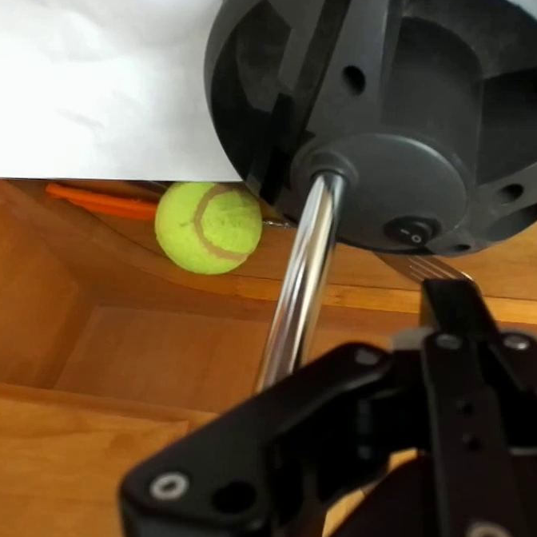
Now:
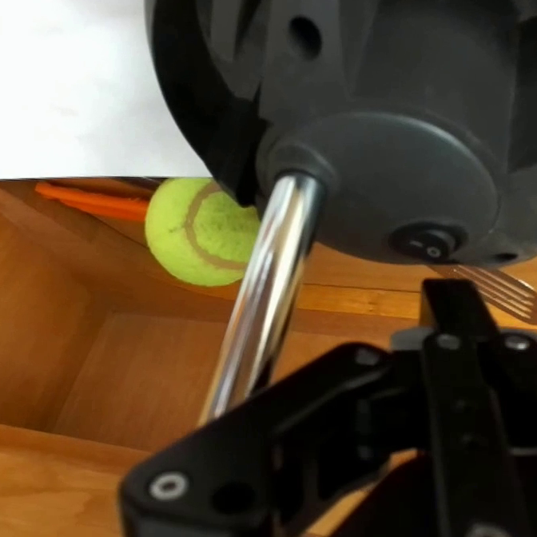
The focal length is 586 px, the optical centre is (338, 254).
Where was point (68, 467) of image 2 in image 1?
[94, 414]
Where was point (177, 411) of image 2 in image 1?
[160, 394]
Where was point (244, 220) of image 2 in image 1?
[243, 217]
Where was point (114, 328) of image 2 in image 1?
[101, 319]
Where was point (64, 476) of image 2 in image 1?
[91, 421]
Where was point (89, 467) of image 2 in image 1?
[113, 414]
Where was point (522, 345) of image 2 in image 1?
on the gripper
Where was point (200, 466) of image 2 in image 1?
on the gripper
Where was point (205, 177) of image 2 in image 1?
[208, 182]
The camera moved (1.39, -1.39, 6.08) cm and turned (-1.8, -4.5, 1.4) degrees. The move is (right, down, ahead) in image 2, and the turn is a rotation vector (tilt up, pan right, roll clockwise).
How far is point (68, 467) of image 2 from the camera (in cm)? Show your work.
Match in image 1: (94, 414)
Lens distortion: small
Corrected for the turn = (94, 414) rotated by (1.8, 4.5, -1.4) degrees = (152, 395)
Shift in x = 152 − 68 = 84 px
Pixels from centre = 152 − 338 = -186 px
Depth = (focal length × move right − pixels from centre × move ahead) ÷ shift = (586 × 1.39 − (-186) × 6.08) ÷ 84 = (814.54 − (-1130.88)) ÷ 84 = 1945.42 ÷ 84 = 23.2 cm
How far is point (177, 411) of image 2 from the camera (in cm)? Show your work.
Match in image 1: (160, 394)
Lens distortion: small
Corrected for the turn = (160, 394) rotated by (1.8, 4.5, -1.4) degrees = (213, 376)
Shift in x = 213 − 177 = 36 px
Pixels from centre = 213 − 338 = -125 px
Depth = (focal length × move right − pixels from centre × move ahead) ÷ shift = (586 × 1.39 − (-125) × 6.08) ÷ 36 = (814.54 − (-760)) ÷ 36 = 1574.54 ÷ 36 = 43.7 cm
